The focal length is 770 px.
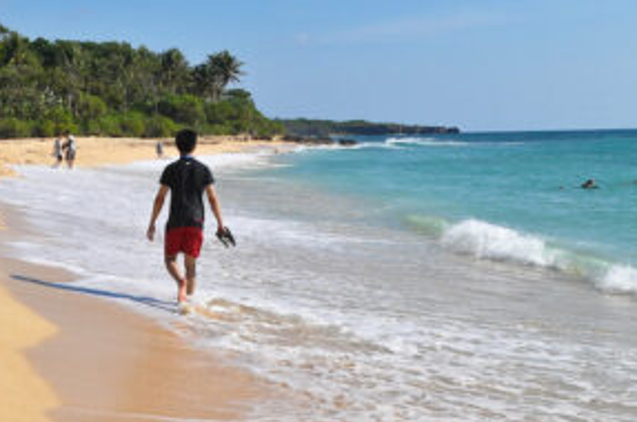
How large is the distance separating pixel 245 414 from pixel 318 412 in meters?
0.50

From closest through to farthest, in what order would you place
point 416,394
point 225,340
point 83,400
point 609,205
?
point 83,400 < point 416,394 < point 225,340 < point 609,205

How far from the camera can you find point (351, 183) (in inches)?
1432

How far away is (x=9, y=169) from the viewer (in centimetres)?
2723

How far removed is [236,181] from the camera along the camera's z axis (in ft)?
120

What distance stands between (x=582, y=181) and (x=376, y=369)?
120ft

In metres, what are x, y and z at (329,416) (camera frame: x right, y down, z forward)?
(0.03, 1.27, 5.20)

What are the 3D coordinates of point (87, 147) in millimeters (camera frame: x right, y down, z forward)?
(-18553, -4941, 59939)

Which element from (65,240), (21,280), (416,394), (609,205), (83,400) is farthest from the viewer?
(609,205)

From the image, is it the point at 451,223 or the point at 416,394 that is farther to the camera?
the point at 451,223

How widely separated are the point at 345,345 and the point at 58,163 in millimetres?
32653

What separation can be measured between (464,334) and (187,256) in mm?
2860

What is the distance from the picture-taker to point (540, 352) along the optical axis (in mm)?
7765

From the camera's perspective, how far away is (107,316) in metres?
7.38

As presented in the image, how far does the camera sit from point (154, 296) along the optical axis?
869 centimetres

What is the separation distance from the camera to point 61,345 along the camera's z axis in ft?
19.8

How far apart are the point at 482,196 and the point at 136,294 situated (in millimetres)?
22681

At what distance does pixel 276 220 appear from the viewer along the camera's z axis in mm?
18561

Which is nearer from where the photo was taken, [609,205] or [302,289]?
[302,289]

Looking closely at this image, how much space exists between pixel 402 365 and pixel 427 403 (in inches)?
38.3

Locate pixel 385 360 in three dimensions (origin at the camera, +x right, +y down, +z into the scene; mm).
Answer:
(494, 1202, 6792)

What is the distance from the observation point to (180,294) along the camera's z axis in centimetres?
808
